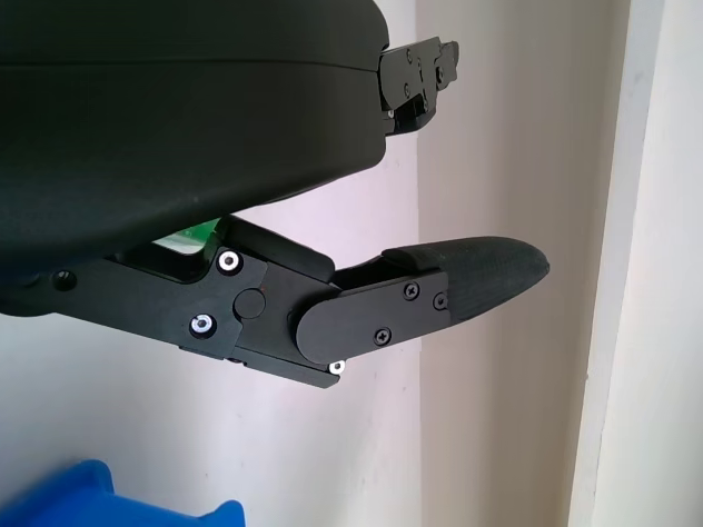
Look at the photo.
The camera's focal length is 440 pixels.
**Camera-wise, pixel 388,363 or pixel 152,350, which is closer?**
Looks like pixel 152,350.

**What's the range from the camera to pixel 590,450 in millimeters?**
513 mm, roughly.

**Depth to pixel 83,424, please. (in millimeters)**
That's 177 mm.

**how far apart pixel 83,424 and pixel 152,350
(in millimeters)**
Just about 40 mm.

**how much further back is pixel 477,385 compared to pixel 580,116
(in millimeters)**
Around 104 mm deeper.

